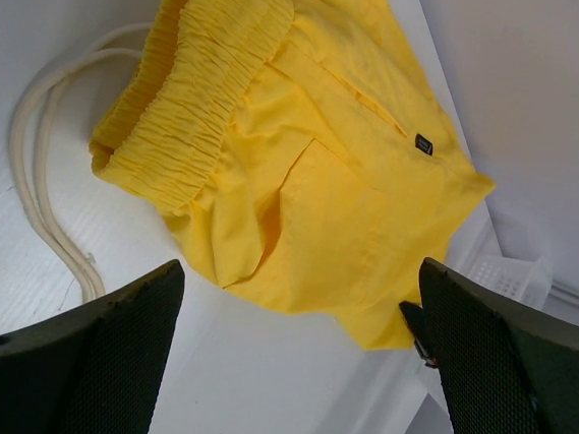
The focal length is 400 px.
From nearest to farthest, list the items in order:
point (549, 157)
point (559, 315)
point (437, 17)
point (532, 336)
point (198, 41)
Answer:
point (532, 336)
point (198, 41)
point (437, 17)
point (549, 157)
point (559, 315)

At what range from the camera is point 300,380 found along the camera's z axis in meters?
0.465

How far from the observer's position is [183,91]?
0.622 ft

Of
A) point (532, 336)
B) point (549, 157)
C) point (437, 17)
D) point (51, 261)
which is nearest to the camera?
point (532, 336)

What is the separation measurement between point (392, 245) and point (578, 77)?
0.242 metres

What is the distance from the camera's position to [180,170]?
0.679 ft

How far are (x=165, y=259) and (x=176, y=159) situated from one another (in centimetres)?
10.9

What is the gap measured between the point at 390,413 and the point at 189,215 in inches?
25.76

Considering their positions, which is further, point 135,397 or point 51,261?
point 51,261

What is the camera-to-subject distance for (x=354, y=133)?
28.4cm

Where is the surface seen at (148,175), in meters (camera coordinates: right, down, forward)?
(-0.071, -0.021, 0.201)

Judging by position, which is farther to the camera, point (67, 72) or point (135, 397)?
point (67, 72)

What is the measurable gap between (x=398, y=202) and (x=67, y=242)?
0.307 metres

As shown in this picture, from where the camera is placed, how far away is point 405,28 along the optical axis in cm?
37.9

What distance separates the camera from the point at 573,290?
818mm

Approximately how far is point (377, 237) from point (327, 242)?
0.090 m

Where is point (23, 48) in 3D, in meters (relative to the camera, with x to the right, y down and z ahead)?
(-0.129, -0.082, 0.195)

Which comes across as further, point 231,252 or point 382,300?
point 382,300

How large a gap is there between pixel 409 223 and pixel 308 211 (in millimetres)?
190

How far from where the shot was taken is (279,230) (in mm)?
287

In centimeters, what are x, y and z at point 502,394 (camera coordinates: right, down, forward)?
(4.7, 3.9, 8.4)

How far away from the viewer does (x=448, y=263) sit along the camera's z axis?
66.5 centimetres

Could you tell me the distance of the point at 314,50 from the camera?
0.217 m
